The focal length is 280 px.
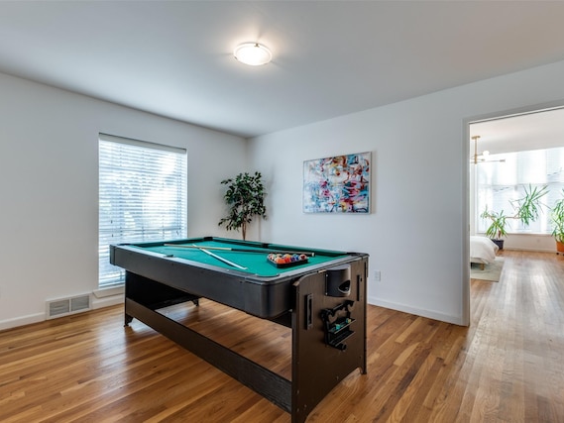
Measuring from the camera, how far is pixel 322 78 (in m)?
2.66

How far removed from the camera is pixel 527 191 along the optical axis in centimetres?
699

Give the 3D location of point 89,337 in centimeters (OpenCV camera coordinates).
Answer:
(-173, 113, 251)

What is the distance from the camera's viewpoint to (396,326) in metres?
2.77

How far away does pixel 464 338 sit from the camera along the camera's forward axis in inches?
97.9

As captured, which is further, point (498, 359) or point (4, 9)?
point (498, 359)

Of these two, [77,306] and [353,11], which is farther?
[77,306]

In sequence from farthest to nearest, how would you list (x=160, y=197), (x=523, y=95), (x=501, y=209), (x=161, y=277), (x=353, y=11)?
(x=501, y=209), (x=160, y=197), (x=523, y=95), (x=161, y=277), (x=353, y=11)

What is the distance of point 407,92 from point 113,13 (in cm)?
271

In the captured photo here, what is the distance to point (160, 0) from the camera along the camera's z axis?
1.67 meters

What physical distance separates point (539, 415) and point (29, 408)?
2907mm

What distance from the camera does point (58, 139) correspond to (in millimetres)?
2988

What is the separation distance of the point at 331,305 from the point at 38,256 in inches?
120

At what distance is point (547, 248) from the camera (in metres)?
6.87

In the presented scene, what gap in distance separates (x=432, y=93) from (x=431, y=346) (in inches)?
99.5

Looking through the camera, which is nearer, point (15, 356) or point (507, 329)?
point (15, 356)

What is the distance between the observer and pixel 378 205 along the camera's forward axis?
11.1 feet

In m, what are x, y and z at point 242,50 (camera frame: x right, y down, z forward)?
(-0.30, -1.24, 2.13)

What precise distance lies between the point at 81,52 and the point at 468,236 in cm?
383

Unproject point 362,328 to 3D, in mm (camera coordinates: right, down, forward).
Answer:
(581, 843, 1991)

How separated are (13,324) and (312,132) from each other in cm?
403

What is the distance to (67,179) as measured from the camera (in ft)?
9.99

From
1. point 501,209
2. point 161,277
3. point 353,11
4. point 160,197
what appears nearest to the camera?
point 353,11
